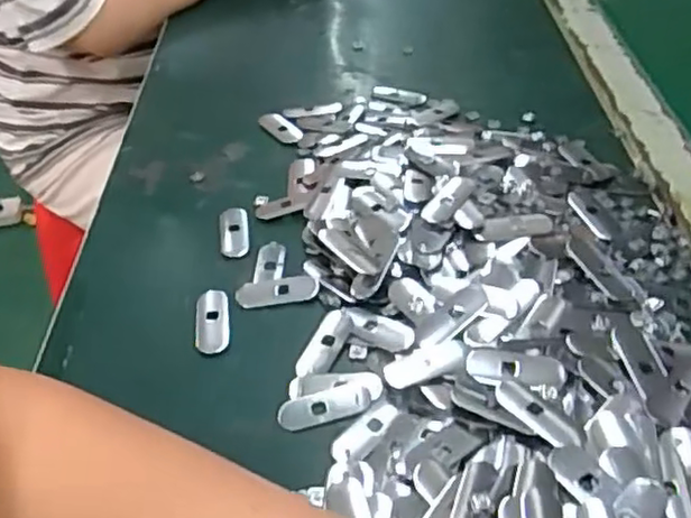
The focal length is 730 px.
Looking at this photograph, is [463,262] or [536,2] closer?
[463,262]

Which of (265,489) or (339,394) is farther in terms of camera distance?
(339,394)

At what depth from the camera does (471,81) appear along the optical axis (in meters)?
0.634

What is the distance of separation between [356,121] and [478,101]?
0.346ft

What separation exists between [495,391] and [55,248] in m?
0.778

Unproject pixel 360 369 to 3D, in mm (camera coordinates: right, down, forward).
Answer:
(9, 62, 410)

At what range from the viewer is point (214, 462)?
27.4 cm

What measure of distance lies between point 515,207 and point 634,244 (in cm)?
7.8

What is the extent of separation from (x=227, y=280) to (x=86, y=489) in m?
0.228

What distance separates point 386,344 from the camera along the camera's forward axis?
0.419 meters

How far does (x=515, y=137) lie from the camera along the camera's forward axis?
564 millimetres

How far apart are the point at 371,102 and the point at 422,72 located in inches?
2.73

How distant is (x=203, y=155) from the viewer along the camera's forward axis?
22.94 inches

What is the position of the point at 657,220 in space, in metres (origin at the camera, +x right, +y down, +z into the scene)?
(0.206, -0.026, 0.480)

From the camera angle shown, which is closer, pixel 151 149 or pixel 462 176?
pixel 462 176

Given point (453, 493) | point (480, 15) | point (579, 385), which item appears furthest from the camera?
point (480, 15)

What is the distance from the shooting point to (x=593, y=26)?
69.5 cm

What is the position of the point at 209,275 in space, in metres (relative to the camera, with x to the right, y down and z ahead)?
(-0.090, 0.011, 0.482)

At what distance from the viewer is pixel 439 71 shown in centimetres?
65.0

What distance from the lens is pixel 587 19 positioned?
2.320 ft

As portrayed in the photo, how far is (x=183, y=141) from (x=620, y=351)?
38.1 centimetres

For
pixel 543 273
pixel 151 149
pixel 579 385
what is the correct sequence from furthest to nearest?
pixel 151 149
pixel 543 273
pixel 579 385

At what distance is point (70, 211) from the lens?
3.131 ft
